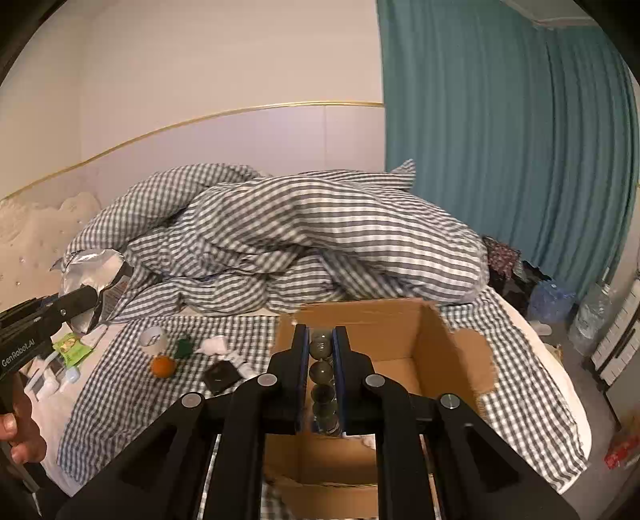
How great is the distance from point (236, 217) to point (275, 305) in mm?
244

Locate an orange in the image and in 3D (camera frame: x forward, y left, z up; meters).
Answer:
[163,366], at (0.419, 0.335, -0.209)

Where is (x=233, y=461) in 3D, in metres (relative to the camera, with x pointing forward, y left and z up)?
(0.040, 0.019, -0.044)

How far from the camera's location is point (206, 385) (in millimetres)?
402

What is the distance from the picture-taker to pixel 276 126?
1.15 m

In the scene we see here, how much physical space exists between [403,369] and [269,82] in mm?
1381

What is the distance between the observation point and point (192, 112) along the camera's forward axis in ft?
3.43

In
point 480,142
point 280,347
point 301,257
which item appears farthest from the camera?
point 480,142

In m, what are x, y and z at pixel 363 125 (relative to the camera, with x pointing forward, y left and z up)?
(1.171, -0.235, 0.780)

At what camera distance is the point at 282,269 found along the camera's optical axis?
562 mm

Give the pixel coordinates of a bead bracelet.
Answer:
[321, 369]

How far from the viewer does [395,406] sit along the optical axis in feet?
0.20

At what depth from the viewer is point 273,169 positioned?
4.191ft

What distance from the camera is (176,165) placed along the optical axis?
46.84 inches

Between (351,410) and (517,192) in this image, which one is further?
(517,192)

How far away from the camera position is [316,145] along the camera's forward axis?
1.22 meters

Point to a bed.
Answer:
[532, 360]

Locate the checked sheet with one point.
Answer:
(119,400)

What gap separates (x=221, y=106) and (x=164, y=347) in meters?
1.22

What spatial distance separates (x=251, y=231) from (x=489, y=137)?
1.74m
